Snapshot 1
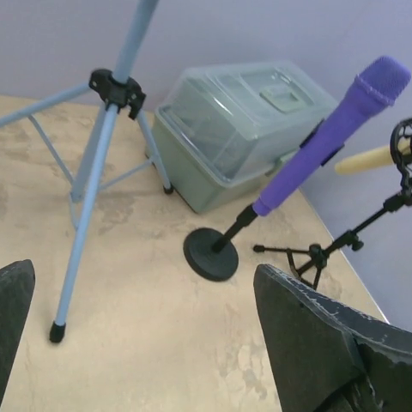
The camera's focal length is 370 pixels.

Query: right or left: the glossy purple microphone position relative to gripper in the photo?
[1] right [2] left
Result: [1]
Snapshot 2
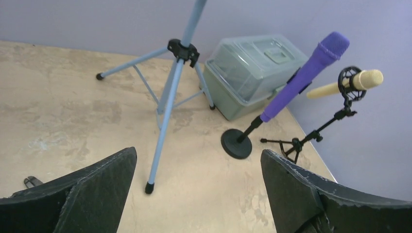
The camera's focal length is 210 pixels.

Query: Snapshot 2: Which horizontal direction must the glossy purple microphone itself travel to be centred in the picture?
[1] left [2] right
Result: [1]
